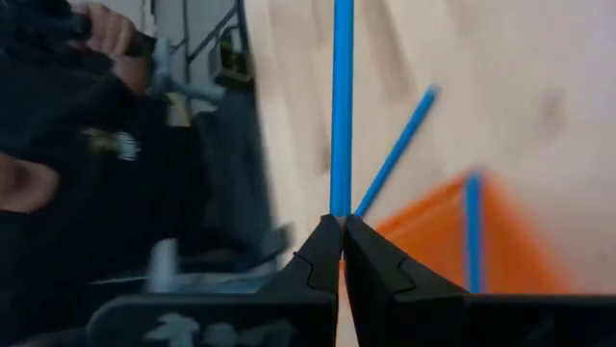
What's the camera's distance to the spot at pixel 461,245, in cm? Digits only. 21.0
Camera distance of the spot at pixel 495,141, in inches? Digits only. 8.1
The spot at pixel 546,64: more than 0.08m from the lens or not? yes
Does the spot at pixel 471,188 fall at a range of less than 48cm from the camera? yes
